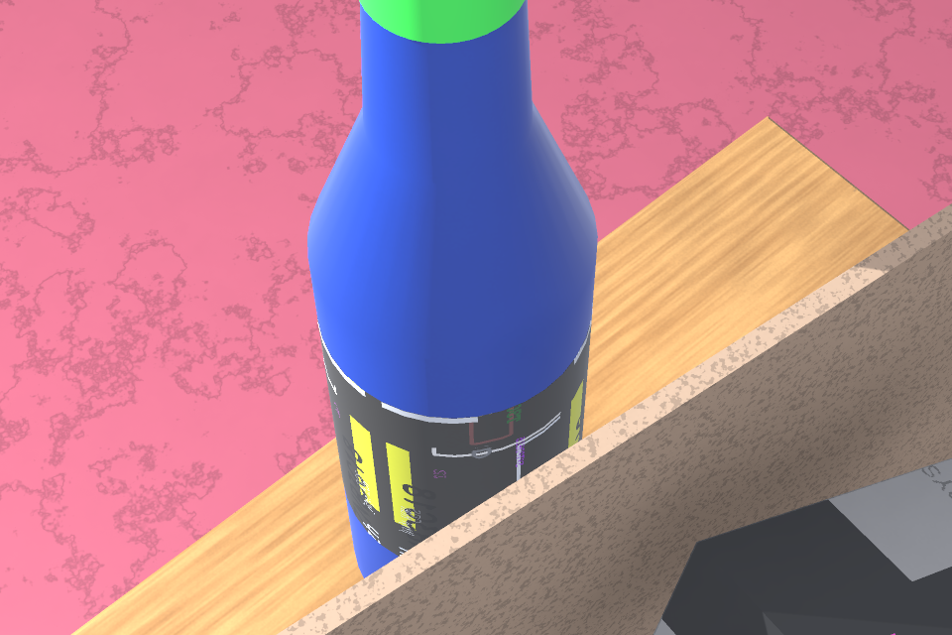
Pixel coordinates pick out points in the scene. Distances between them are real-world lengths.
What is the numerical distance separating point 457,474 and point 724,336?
0.149 metres

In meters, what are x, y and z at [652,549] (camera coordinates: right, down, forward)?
(0.035, 0.046, 0.354)

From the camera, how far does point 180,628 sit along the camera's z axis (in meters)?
0.468

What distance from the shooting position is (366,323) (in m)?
0.351

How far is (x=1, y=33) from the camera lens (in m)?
1.845

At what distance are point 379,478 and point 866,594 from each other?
0.415ft

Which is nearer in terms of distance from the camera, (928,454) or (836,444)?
(836,444)

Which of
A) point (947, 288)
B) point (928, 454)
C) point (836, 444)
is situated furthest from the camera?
point (928, 454)

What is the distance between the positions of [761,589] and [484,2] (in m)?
0.113

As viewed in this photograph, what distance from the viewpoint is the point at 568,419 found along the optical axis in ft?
1.303

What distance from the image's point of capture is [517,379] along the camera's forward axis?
36.2 centimetres

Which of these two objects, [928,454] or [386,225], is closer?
[386,225]

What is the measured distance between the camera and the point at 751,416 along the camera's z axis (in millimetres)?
333

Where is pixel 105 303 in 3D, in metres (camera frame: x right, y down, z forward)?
(-0.346, -0.013, 1.660)

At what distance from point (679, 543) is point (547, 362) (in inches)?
1.79

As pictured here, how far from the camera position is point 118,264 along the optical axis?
1.684 meters

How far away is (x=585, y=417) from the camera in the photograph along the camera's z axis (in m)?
0.502

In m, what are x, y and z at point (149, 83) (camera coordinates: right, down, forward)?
(-0.332, -0.237, 1.805)

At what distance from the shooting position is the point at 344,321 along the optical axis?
35.5 centimetres

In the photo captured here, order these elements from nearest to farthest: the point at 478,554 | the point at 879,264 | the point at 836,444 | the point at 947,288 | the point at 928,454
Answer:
1. the point at 478,554
2. the point at 879,264
3. the point at 947,288
4. the point at 836,444
5. the point at 928,454

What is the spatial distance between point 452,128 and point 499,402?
75 mm

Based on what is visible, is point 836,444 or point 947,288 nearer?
point 947,288

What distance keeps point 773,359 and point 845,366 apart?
3.2cm
